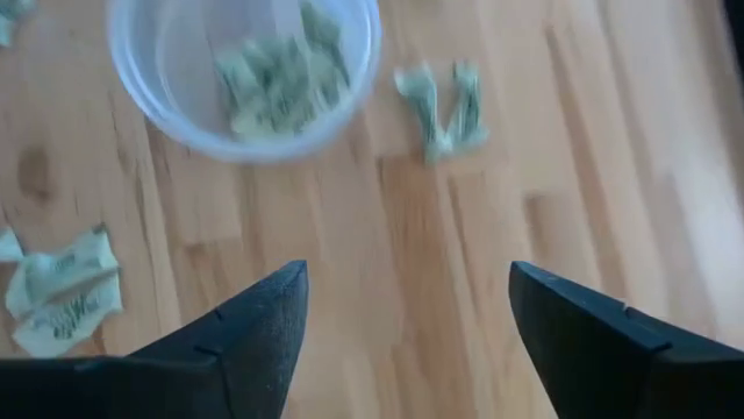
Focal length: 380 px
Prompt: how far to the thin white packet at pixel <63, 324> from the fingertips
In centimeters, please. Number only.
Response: 21.9

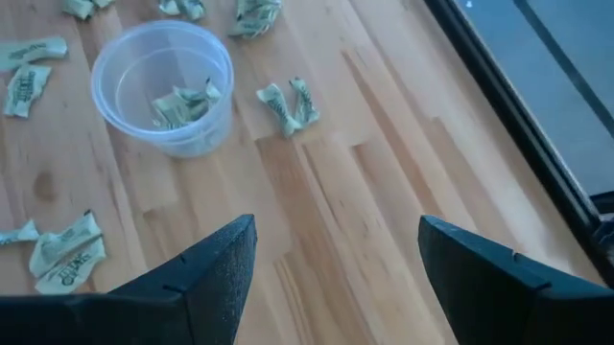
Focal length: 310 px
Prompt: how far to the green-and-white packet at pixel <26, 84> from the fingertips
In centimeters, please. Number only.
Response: 38.0

